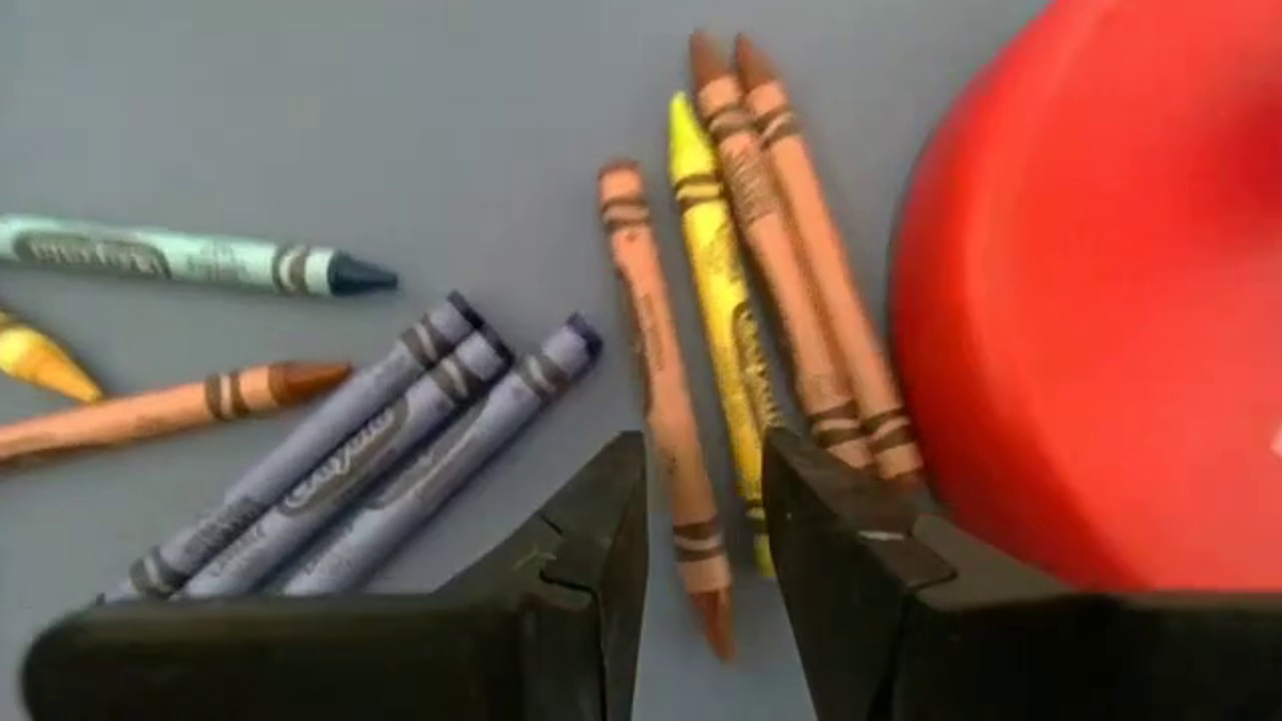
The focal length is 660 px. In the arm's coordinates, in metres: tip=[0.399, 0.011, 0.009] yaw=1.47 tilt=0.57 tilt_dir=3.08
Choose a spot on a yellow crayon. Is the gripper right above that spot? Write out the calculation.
Yellow crayon: pixel (750, 409)
Spot straight below the gripper: (699, 475)
Offset right in the image ≈ 0.009 m
Offset up in the image ≈ 0.012 m
Image right, in the arm's axes = (cos(yaw), sin(yaw)) = (cos(1.47), sin(1.47)) = (0.101, 0.995)
Image up, in the arm's axes = (-sin(yaw), cos(yaw)) = (-0.995, 0.101)
Move = offset right * image right + offset up * image up = 0.009 * (0.101, 0.995) + 0.012 * (-0.995, 0.101) = (-0.011, 0.010) m
Target = tip + move = (0.399, 0.011) + (-0.011, 0.010) = (0.388, 0.021) m
Distance to move = sqrt((-0.011)^2 + 0.010^2) = 0.015 m
Lined up (within 0.02 m)? 0.015 < 0.02, so yes
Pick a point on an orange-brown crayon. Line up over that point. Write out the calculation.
Orange-brown crayon: pixel (237, 393)
Spot straight below the gripper: (699, 475)
Offset right in the image ≈ -0.083 m
Offset up in the image ≈ 0.014 m
Image right, in the arm's axes = (cos(yaw), sin(yaw)) = (cos(1.47), sin(1.47)) = (0.101, 0.995)
Image up, in the arm's axes = (-sin(yaw), cos(yaw)) = (-0.995, 0.101)
Move = offset right * image right + offset up * image up = -0.083 * (0.101, 0.995) + 0.014 * (-0.995, 0.101) = (-0.022, -0.081) m
Target = tip + move = (0.399, 0.011) + (-0.022, -0.081) = (0.377, -0.070) m
Distance to move = sqrt((-0.022)^2 + (-0.081)^2) = 0.084 m
Lined up already (within 0.02 m)? 0.084 >= 0.02, so no
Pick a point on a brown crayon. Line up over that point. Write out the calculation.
Brown crayon: pixel (625, 209)
Spot straight below the gripper: (699, 475)
Offset right in the image ≈ -0.013 m
Offset up in the image ≈ 0.049 m
Image right, in the arm's axes = (cos(yaw), sin(yaw)) = (cos(1.47), sin(1.47)) = (0.101, 0.995)
Image up, in the arm's axes = (-sin(yaw), cos(yaw)) = (-0.995, 0.101)
Move = offset right * image right + offset up * image up = -0.013 * (0.101, 0.995) + 0.049 * (-0.995, 0.101) = (-0.050, -0.008) m
Target = tip + move = (0.399, 0.011) + (-0.050, -0.008) = (0.349, 0.003) m
Distance to move = sqrt((-0.050)^2 + (-0.008)^2) = 0.051 m
Lined up already (within 0.02 m)? 0.051 >= 0.02, so no
